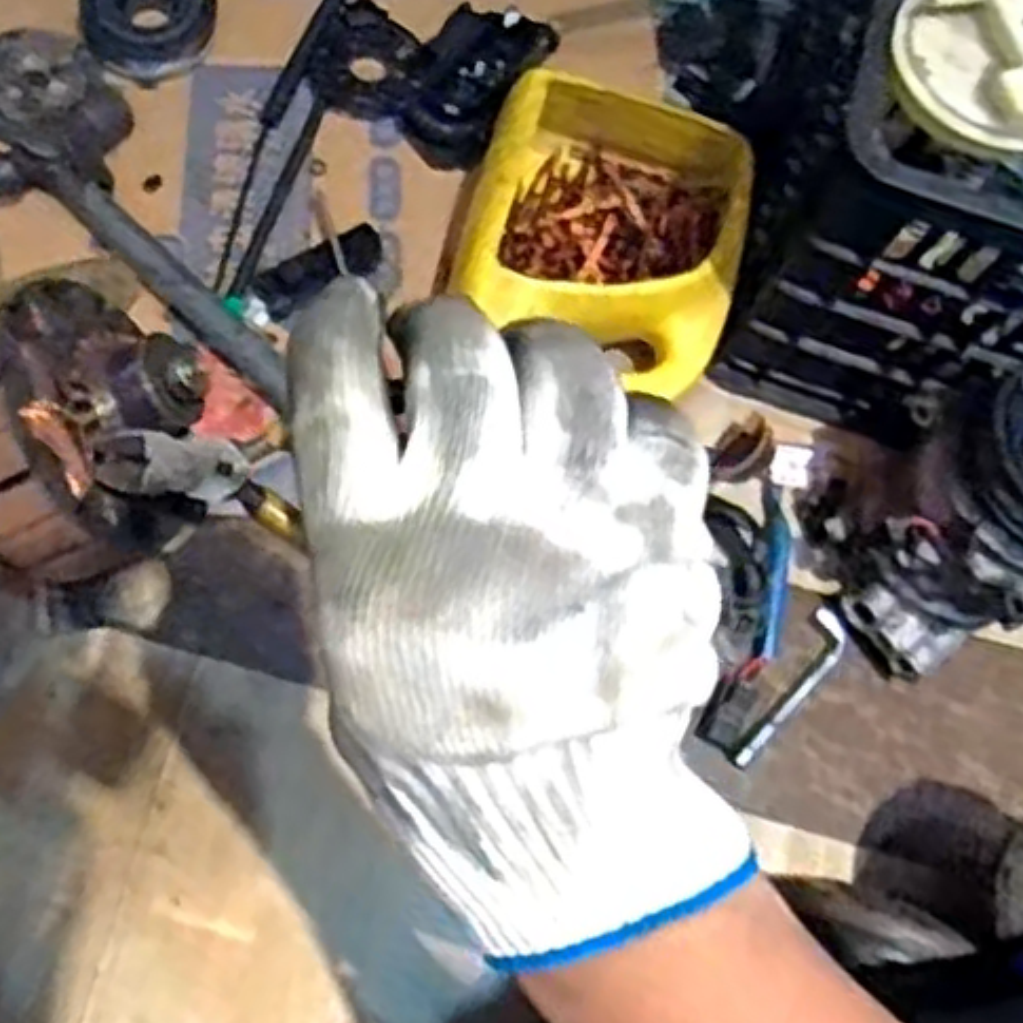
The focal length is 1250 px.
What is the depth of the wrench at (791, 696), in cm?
79.4
